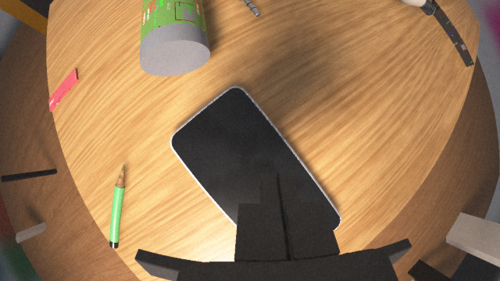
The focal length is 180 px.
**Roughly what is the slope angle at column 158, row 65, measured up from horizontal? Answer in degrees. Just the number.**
90

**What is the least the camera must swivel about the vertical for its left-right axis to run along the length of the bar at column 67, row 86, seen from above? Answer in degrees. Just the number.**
29

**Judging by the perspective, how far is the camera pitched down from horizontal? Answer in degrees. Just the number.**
88

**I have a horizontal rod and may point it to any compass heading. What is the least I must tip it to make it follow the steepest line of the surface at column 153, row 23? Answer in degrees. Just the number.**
14

